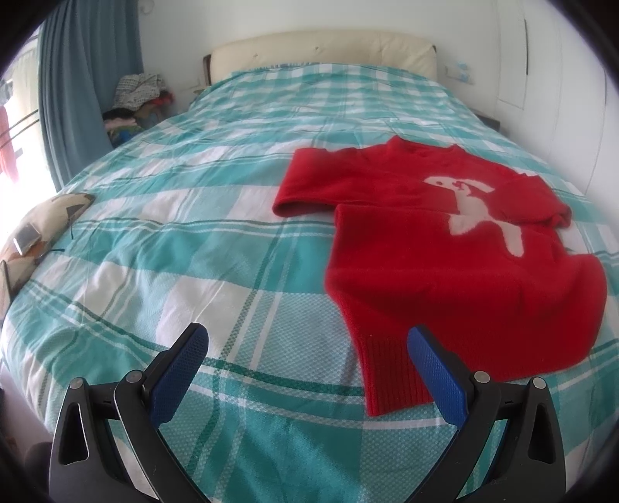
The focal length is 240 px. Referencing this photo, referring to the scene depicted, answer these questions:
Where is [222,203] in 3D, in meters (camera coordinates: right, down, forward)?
(-0.114, -0.074, 0.306)

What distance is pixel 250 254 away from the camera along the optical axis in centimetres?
23.3

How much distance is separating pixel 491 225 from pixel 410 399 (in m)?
0.200

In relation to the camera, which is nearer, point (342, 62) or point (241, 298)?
point (241, 298)

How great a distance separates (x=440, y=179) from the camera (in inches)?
12.26

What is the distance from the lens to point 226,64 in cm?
124.5

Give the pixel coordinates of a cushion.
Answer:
(43, 228)

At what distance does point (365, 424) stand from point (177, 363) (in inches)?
4.27

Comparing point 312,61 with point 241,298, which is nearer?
point 241,298

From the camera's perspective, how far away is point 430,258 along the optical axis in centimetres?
19.4

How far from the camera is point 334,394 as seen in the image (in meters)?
0.130

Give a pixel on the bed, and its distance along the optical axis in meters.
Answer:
(186, 240), 0.254 meters

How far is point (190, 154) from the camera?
1.530 ft

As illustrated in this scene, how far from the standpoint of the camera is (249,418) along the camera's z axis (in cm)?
11.9

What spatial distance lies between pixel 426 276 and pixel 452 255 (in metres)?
0.054

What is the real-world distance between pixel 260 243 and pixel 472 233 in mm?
220

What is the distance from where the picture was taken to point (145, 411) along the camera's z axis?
4.6 cm

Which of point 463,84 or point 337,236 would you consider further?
point 463,84

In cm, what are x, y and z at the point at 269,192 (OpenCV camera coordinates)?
(-5.0, -8.9, 31.6)
